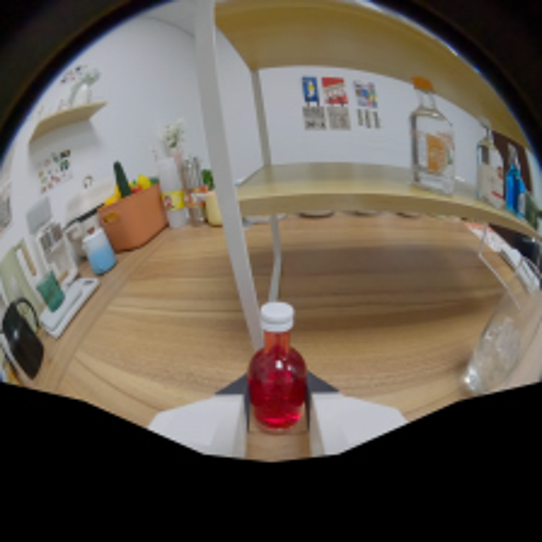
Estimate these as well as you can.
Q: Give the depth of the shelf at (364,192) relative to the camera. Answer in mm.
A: 102
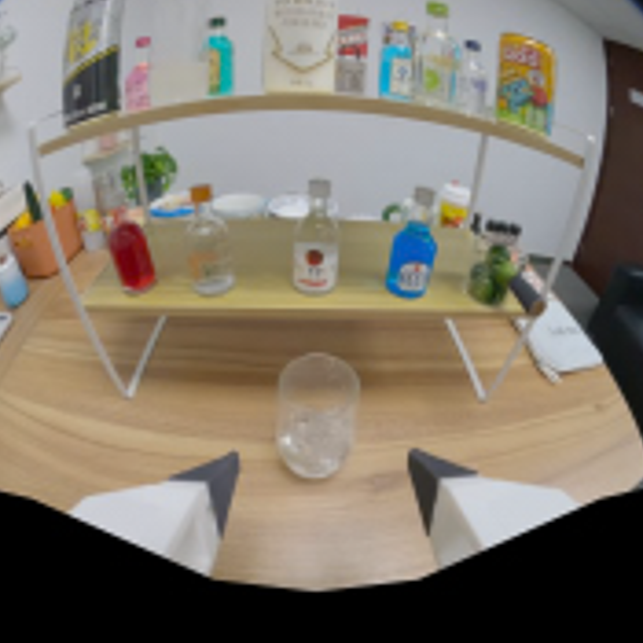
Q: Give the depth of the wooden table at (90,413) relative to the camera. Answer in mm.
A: 332
